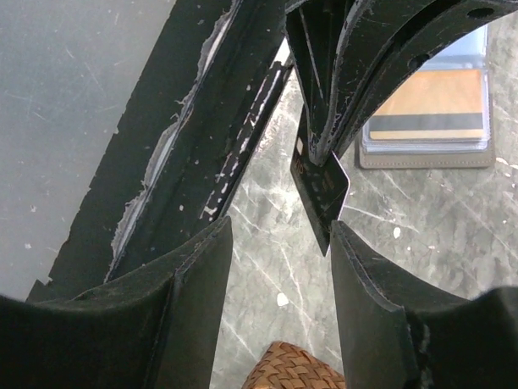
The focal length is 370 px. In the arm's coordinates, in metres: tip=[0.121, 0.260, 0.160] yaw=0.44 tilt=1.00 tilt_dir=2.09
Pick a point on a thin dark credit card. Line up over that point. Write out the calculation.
Thin dark credit card: at (321, 190)
Spot straight below the gripper: (309, 230)
Error right in the picture ~ 0.015 m
Error up in the picture ~ 0.022 m
Picture right, in the arm's axes = (cos(yaw), sin(yaw)) = (cos(0.44), sin(0.44)) = (0.905, 0.426)
Picture up, in the arm's axes = (-sin(yaw), cos(yaw)) = (-0.426, 0.905)
Move = error right * picture right + error up * picture up = 0.015 * (0.905, 0.426) + 0.022 * (-0.426, 0.905) = (0.004, 0.026) m
Target = tip + move = (0.121, 0.260) + (0.004, 0.026) = (0.125, 0.286) m
Distance to move = sqrt(0.004**2 + 0.026**2) = 0.026 m
Already lined up (within 0.02 m)? 0.026 >= 0.02, so no
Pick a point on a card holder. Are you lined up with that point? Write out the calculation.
Card holder: at (435, 109)
Spot straight below the gripper: (309, 230)
Error right in the picture ~ 0.099 m
Error up in the picture ~ 0.093 m
Picture right, in the arm's axes = (cos(yaw), sin(yaw)) = (cos(0.44), sin(0.44)) = (0.905, 0.426)
Picture up, in the arm's axes = (-sin(yaw), cos(yaw)) = (-0.426, 0.905)
Move = error right * picture right + error up * picture up = 0.099 * (0.905, 0.426) + 0.093 * (-0.426, 0.905) = (0.050, 0.126) m
Target = tip + move = (0.121, 0.260) + (0.050, 0.126) = (0.171, 0.386) m
Distance to move = sqrt(0.050**2 + 0.126**2) = 0.136 m
Lined up (within 0.02 m)? 0.136 >= 0.02, so no
